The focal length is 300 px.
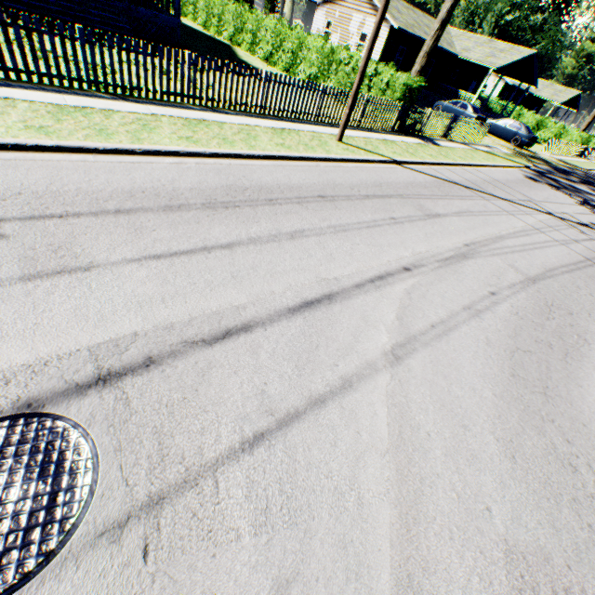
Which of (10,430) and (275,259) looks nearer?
(10,430)

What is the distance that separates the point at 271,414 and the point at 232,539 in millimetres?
965

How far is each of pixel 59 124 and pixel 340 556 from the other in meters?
7.97

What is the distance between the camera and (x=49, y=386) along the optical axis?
249 centimetres

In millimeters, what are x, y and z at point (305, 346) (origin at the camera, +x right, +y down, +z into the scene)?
(94, 580, 3535)

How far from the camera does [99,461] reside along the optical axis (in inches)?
87.4

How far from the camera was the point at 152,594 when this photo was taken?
1818 mm

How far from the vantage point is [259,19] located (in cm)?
2017

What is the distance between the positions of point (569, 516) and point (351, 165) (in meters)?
8.91

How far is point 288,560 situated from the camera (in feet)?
6.89

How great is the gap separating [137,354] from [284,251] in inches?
106

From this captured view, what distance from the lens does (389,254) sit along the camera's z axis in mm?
5730

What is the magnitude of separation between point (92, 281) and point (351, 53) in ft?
61.1

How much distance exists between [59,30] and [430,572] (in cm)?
1108

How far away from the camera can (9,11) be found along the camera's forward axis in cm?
607

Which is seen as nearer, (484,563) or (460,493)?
(484,563)

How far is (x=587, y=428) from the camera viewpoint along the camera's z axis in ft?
12.5

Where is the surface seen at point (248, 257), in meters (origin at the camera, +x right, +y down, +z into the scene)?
(-0.73, -0.59, 4.47)

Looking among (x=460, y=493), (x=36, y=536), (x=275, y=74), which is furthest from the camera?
(x=275, y=74)

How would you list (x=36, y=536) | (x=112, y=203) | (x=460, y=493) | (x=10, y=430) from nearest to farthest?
(x=36, y=536)
(x=10, y=430)
(x=460, y=493)
(x=112, y=203)

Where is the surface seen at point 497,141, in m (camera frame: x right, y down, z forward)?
(16.78, -13.05, 24.92)

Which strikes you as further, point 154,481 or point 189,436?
point 189,436

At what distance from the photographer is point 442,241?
271 inches
